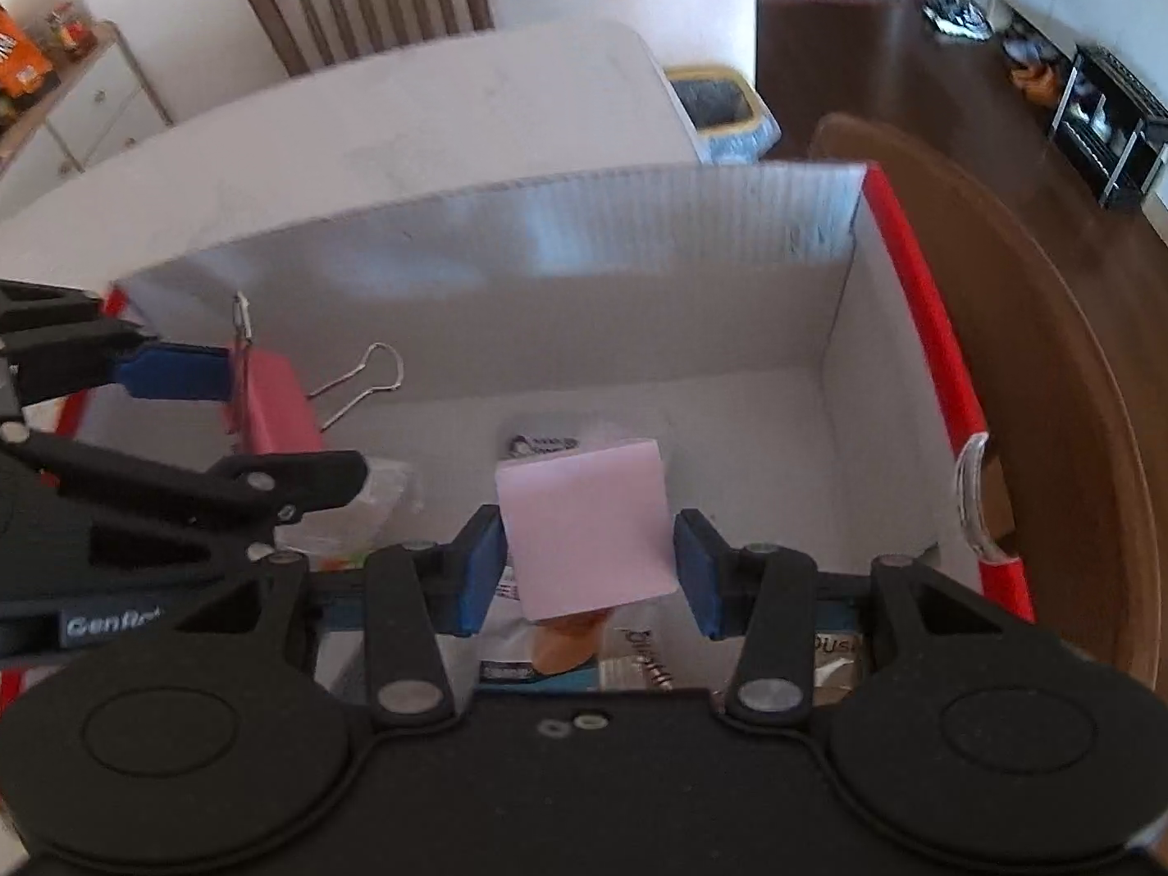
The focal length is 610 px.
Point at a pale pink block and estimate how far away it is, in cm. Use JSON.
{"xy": [589, 526], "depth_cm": 13.3}
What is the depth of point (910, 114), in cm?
148.8
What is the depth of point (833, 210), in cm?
16.7
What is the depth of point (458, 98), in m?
0.392
